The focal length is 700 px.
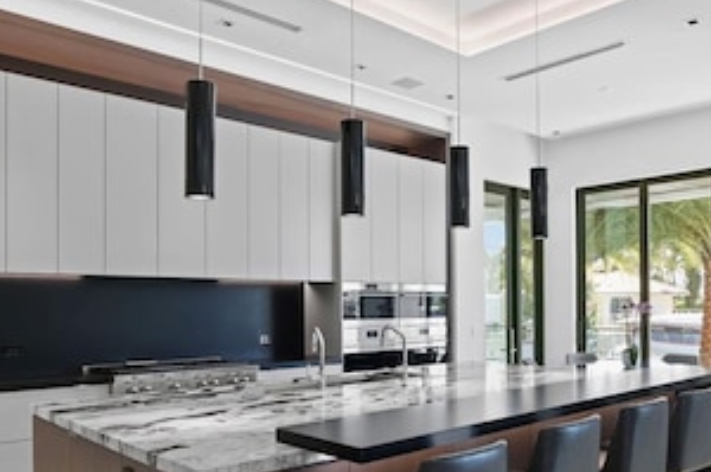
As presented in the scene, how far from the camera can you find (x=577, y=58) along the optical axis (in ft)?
17.7

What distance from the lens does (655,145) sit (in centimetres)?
735

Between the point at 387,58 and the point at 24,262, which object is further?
the point at 387,58

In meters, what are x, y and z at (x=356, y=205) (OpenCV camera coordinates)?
(0.02, -0.14, 3.41)

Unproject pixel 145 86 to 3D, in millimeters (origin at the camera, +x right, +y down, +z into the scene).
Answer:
(-1538, -1084, 5501)

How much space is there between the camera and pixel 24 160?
459cm

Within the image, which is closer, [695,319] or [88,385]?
[88,385]

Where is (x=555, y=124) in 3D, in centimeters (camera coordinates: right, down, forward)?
(212, -115, 740)

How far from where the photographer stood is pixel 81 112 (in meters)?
4.86

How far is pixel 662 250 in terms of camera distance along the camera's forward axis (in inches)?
288

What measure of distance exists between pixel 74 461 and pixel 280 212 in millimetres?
3194

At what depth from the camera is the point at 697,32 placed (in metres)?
4.87

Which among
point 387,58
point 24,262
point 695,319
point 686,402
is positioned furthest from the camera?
point 695,319

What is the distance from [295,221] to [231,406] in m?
3.01

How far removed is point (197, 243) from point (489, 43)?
262cm

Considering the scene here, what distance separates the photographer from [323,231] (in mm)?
6136

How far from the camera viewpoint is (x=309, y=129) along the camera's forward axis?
6.42 meters

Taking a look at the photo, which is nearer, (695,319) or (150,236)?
(150,236)

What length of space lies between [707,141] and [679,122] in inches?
15.0

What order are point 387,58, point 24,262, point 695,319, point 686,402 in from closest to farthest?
point 686,402
point 24,262
point 387,58
point 695,319

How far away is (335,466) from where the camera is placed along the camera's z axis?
2361mm

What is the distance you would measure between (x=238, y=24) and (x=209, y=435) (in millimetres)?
3264

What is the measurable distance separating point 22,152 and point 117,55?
95 centimetres
